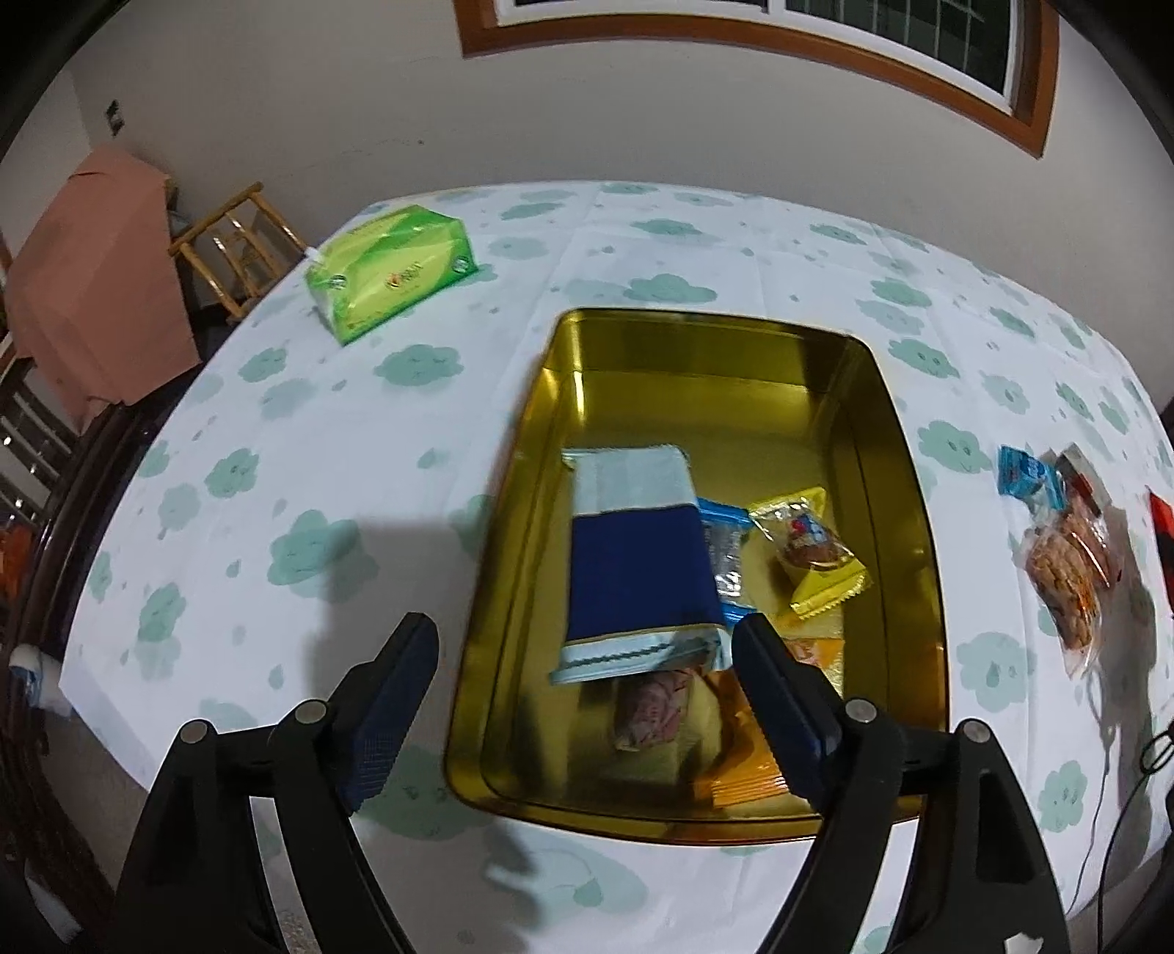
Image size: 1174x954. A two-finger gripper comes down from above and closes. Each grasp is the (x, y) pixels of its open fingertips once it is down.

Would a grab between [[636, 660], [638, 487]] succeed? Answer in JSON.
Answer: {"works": false, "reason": "too_narrow"}

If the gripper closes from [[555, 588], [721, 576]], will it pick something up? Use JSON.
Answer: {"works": true}

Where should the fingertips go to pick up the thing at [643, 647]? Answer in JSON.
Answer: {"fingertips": [[548, 564], [724, 555]]}

